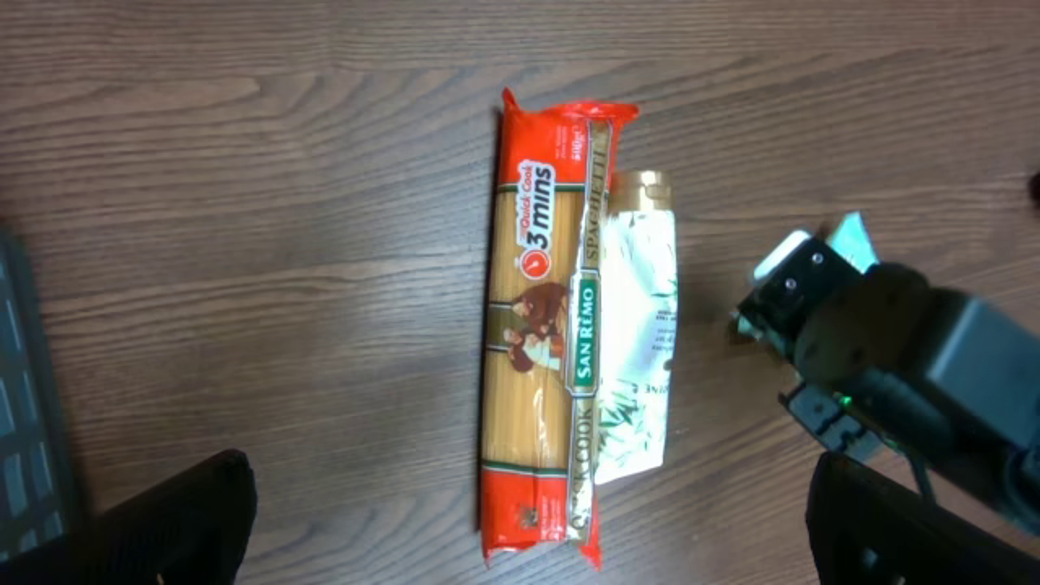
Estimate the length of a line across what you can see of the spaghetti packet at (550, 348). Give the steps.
Actual size ~ 28.3 cm
Edges: (534, 544), (570, 105)
Size in pixels = sqrt((570 - 534)**2 + (544 - 105)**2) = 440 px
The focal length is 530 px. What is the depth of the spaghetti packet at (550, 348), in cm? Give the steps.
Depth = focal length * actual size / size in pixels = 530 * 28.3 / 440 = 34.1 cm
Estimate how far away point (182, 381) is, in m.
0.320
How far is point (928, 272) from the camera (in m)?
0.460
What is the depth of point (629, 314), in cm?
35.0
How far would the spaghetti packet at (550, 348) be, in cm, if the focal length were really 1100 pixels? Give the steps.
Depth = focal length * actual size / size in pixels = 1100 * 28.3 / 440 = 70.8 cm
